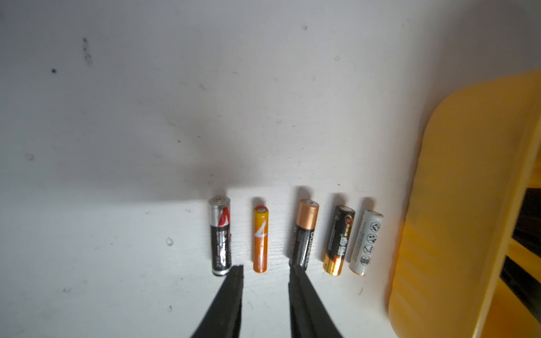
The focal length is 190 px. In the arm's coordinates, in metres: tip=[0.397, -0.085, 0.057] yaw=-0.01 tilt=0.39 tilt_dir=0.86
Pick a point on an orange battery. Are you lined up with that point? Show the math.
Orange battery: pixel (260, 210)
Where the gripper would land: (254, 236)
Error right in the picture ~ 0.004 m
Error up in the picture ~ 0.016 m
Picture right, in the arm's axes = (cos(yaw), sin(yaw)) = (cos(-0.01), sin(-0.01)) = (1.000, -0.010)
Picture up, in the arm's axes = (-sin(yaw), cos(yaw)) = (0.010, 1.000)
Move = error right * picture right + error up * picture up = 0.004 * (1.000, -0.010) + 0.016 * (0.010, 1.000) = (0.004, 0.016) m
New position = tip + move = (0.397, -0.085) + (0.004, 0.016) = (0.401, -0.069) m
Length of the move = sqrt(0.004**2 + 0.016**2) = 0.016 m
Lined up (within 0.02 m)? 0.016 < 0.02, so yes
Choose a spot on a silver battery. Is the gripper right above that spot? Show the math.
Silver battery: pixel (370, 222)
Where the gripper would land: (254, 236)
Error right in the picture ~ 0.090 m
Error up in the picture ~ 0.001 m
Picture right, in the arm's axes = (cos(yaw), sin(yaw)) = (cos(-0.01), sin(-0.01)) = (1.000, -0.010)
Picture up, in the arm's axes = (-sin(yaw), cos(yaw)) = (0.010, 1.000)
Move = error right * picture right + error up * picture up = 0.090 * (1.000, -0.010) + 0.001 * (0.010, 1.000) = (0.090, 0.000) m
New position = tip + move = (0.397, -0.085) + (0.090, 0.000) = (0.487, -0.085) m
Length of the move = sqrt(0.090**2 + 0.000**2) = 0.090 m
Lined up (within 0.02 m)? 0.090 >= 0.02, so no
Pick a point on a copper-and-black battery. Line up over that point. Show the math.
Copper-and-black battery: pixel (344, 214)
Where the gripper would land: (254, 236)
Error right in the picture ~ 0.066 m
Error up in the picture ~ 0.010 m
Picture right, in the arm's axes = (cos(yaw), sin(yaw)) = (cos(-0.01), sin(-0.01)) = (1.000, -0.010)
Picture up, in the arm's axes = (-sin(yaw), cos(yaw)) = (0.010, 1.000)
Move = error right * picture right + error up * picture up = 0.066 * (1.000, -0.010) + 0.010 * (0.010, 1.000) = (0.066, 0.009) m
New position = tip + move = (0.397, -0.085) + (0.066, 0.009) = (0.463, -0.076) m
Length of the move = sqrt(0.066**2 + 0.009**2) = 0.067 m
Lined up already (within 0.02 m)? 0.067 >= 0.02, so no
